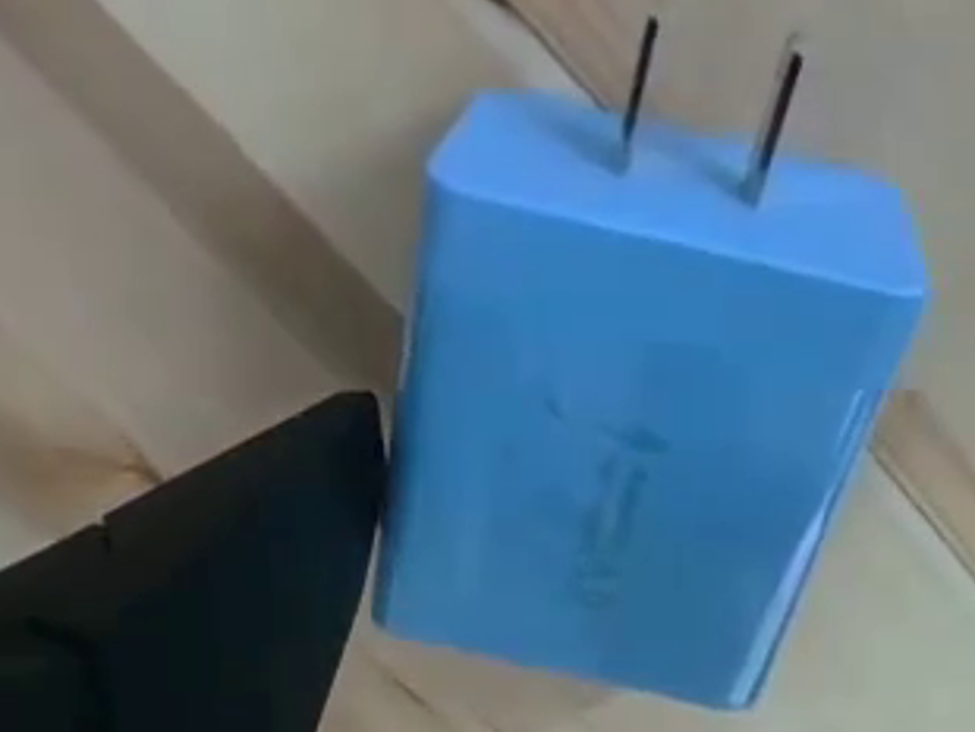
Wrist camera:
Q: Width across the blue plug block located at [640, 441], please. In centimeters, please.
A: about 4 cm
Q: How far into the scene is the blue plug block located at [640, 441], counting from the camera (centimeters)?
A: about 10 cm
